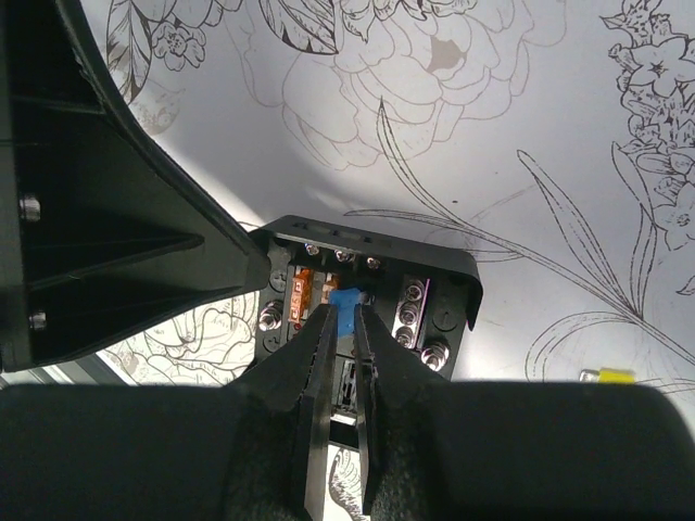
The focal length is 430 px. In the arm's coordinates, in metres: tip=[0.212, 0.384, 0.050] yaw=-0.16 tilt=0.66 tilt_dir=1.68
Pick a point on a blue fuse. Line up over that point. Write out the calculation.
Blue fuse: pixel (345, 299)
Going straight down, the gripper lands at: (341, 304)
Error right in the image ≈ 0.002 m
Error up in the image ≈ 0.002 m
Image right, in the arm's axes = (cos(yaw), sin(yaw)) = (cos(-0.16), sin(-0.16)) = (0.987, -0.159)
Image up, in the arm's axes = (-sin(yaw), cos(yaw)) = (0.159, 0.987)
Move = error right × image right + error up × image up = 0.002 × (0.987, -0.159) + 0.002 × (0.159, 0.987) = (0.002, 0.002) m
New position = tip + move = (0.212, 0.384) + (0.002, 0.002) = (0.214, 0.386) m
Length of the move = √(0.002² + 0.002²) = 0.003 m
Lined up to begin with (within 0.02 m)? 0.003 < 0.02, so yes
